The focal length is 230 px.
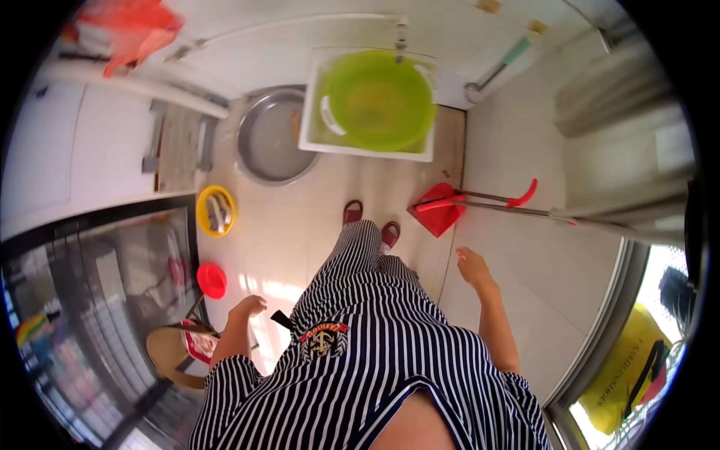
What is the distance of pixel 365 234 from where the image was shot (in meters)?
0.761

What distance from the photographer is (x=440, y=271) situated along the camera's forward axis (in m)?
1.272

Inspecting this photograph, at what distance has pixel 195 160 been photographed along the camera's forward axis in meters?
1.106

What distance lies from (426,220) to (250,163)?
1015 mm

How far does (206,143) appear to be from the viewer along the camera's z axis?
1179 mm

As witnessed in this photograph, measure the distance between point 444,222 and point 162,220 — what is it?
194.6 centimetres

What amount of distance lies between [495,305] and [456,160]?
0.991m

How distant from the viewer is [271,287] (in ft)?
4.765

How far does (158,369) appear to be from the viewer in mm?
922

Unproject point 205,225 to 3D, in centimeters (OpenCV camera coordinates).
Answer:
(-89.5, -4.3, 121.8)

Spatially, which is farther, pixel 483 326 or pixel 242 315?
pixel 242 315

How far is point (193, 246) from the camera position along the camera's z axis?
4.532 ft

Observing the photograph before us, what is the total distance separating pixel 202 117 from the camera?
104.7cm

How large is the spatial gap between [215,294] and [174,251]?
1.550 ft

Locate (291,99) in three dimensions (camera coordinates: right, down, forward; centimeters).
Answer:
(-31.8, -71.7, 106.0)

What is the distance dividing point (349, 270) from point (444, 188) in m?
0.789

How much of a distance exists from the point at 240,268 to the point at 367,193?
0.977 meters

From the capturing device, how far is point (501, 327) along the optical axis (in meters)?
0.342

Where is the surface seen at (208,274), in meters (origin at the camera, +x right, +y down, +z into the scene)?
(-1.060, 0.311, 1.458)
